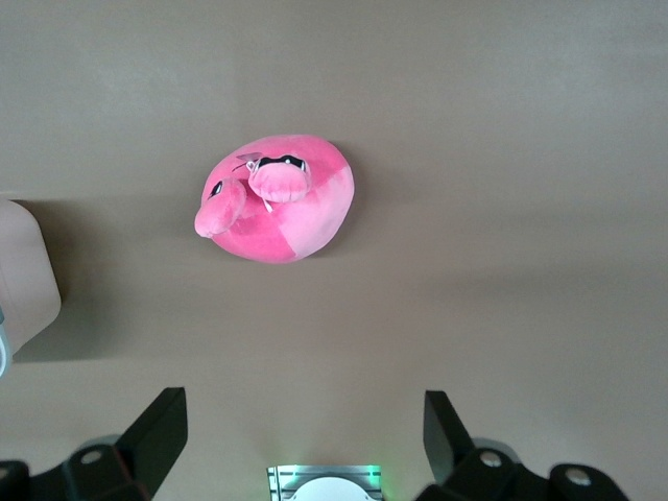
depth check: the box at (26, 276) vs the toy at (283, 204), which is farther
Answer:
the box
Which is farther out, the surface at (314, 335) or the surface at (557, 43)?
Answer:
the surface at (314, 335)
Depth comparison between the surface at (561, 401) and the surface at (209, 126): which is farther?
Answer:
the surface at (561, 401)
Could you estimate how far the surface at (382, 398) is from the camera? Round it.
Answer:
roughly 64 cm
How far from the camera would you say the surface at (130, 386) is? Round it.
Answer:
roughly 66 cm
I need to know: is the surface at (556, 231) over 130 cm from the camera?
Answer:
no
